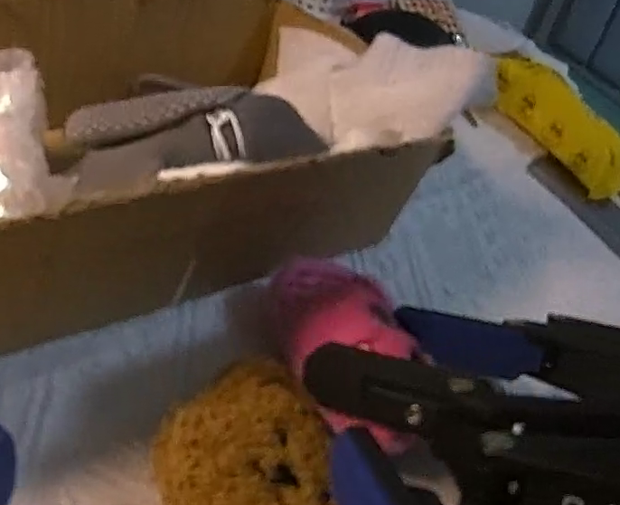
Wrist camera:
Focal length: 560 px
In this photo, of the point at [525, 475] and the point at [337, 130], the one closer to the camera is the point at [525, 475].
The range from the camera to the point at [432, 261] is 26.3 cm.
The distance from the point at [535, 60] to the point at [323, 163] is 38.7 cm.
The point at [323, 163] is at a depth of 16.2 cm.
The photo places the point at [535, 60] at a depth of 45.3 cm.
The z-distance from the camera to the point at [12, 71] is 17.3 cm.
